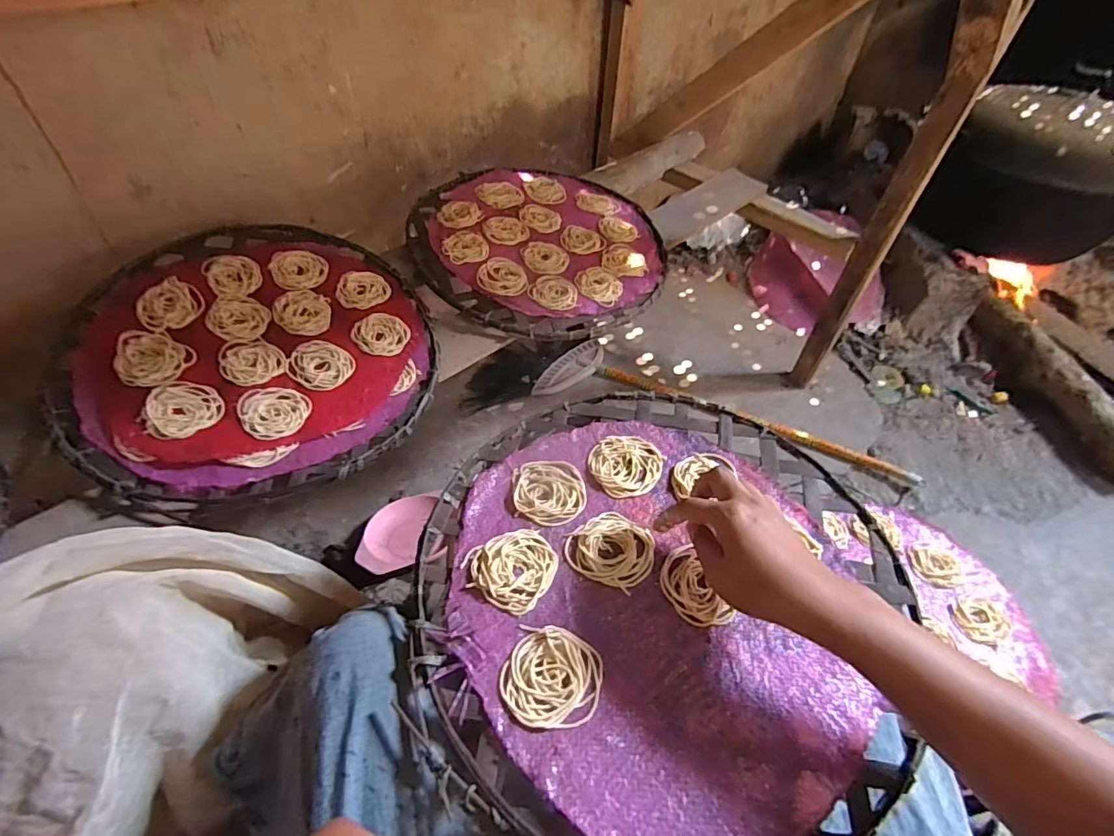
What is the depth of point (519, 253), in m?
0.78
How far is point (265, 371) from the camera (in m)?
0.58
